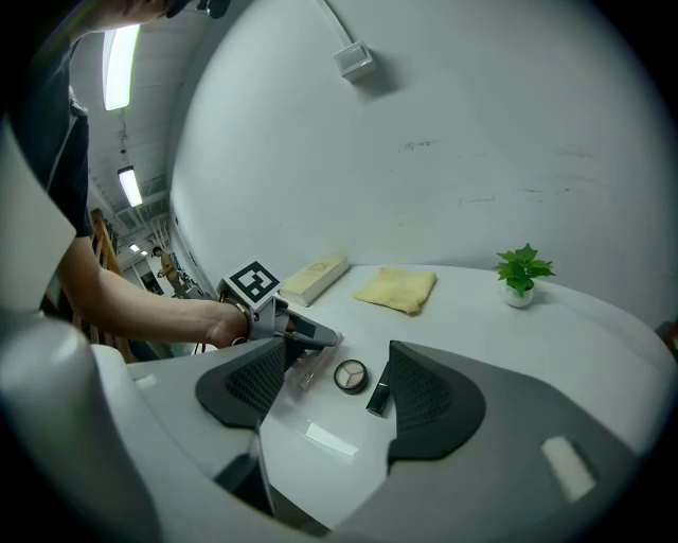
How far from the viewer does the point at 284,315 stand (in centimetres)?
21.9

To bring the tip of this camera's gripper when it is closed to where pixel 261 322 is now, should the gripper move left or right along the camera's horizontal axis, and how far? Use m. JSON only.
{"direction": "left", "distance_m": 0.090}

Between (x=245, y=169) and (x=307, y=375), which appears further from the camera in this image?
(x=245, y=169)

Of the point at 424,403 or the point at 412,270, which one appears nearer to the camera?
the point at 424,403

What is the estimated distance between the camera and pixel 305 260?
2.303ft

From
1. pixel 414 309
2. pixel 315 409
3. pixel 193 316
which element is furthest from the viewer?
pixel 414 309

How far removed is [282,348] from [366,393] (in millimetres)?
177

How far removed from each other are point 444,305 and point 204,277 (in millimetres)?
3675

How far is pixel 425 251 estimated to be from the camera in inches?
16.61

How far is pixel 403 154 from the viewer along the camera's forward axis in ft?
1.087

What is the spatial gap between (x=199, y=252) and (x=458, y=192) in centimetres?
291.7

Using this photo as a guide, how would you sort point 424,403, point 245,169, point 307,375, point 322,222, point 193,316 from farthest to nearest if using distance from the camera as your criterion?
1. point 245,169
2. point 322,222
3. point 307,375
4. point 193,316
5. point 424,403

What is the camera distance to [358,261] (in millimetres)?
559

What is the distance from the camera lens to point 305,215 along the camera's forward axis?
58.1 cm

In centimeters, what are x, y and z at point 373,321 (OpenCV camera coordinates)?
(6.9, 11.3, 31.2)

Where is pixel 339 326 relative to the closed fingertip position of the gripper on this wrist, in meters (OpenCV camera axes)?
(0.007, 0.075, 0.224)

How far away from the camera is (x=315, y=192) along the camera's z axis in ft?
1.679

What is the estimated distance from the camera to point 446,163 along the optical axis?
293 mm

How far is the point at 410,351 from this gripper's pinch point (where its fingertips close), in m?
0.056

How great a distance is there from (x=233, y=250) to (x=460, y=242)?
1.356m

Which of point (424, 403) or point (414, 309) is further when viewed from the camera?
point (414, 309)

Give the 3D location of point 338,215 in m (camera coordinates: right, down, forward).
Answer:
(-0.003, -0.167, 0.512)

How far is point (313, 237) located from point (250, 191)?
420mm

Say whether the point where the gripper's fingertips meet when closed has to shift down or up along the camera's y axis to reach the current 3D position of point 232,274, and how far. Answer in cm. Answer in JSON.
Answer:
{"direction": "up", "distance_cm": 4.3}

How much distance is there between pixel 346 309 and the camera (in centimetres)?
37.5

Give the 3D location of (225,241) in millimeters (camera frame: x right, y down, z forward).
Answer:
(-928, -205, 1126)

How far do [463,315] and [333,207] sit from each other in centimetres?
45.9
